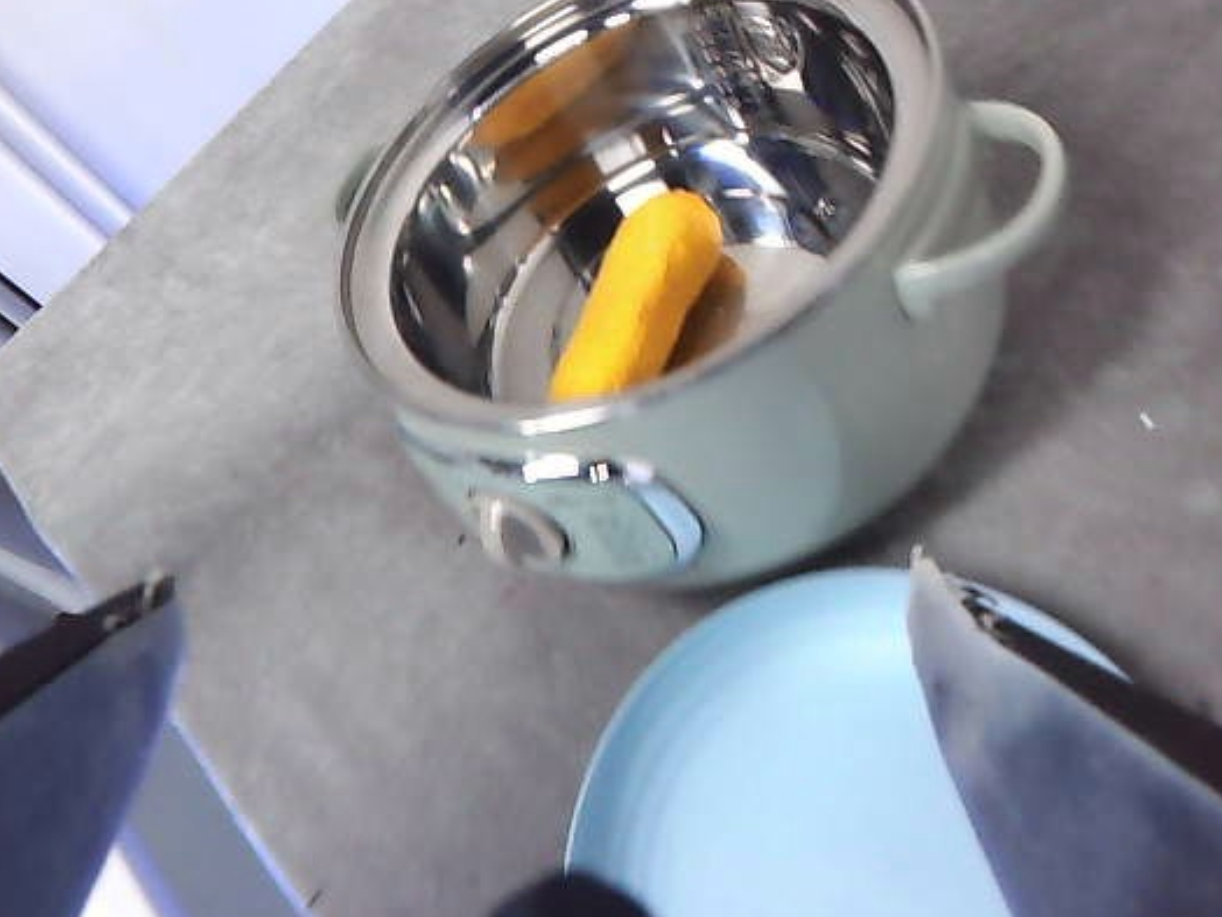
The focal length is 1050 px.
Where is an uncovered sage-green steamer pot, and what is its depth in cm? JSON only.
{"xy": [770, 439], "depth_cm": 33.1}
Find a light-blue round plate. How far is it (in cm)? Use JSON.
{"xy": [770, 824], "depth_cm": 35.7}
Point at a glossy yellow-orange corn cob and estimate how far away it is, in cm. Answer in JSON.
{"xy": [642, 295], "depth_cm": 41.6}
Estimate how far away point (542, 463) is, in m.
0.335
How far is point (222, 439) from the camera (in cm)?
62.0
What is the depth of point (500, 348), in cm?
47.6
